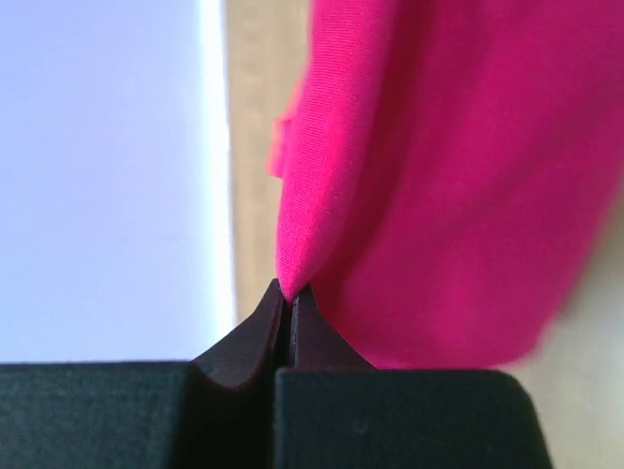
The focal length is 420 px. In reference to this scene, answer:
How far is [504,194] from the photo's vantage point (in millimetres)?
205

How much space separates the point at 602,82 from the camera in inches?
7.46

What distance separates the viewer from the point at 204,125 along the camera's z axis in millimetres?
493

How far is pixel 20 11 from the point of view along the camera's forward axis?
36.9cm

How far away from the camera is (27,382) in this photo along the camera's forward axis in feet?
0.11

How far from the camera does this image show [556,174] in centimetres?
20.2

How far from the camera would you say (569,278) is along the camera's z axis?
21.4 centimetres

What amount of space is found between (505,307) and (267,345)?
0.564 feet

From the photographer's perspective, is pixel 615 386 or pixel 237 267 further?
pixel 237 267

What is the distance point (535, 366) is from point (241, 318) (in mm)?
330

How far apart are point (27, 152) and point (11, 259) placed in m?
0.10

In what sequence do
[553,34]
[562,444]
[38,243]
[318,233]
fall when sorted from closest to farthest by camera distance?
[318,233] → [553,34] → [562,444] → [38,243]

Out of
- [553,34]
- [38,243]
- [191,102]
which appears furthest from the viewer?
[191,102]

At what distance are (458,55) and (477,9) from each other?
2.2cm

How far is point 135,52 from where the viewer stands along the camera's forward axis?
1.429ft

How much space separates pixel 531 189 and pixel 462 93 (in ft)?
0.19

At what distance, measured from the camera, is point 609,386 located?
0.689 feet

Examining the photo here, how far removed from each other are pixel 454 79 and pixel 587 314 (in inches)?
5.39

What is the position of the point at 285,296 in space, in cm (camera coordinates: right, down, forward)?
(-0.8, 1.9, 12.5)

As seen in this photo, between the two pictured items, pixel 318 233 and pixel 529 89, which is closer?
pixel 318 233

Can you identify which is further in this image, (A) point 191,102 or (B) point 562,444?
(A) point 191,102

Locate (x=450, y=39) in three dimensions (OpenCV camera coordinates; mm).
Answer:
(64, -90, 194)

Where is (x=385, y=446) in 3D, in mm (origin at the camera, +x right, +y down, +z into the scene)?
(5, 15, 30)
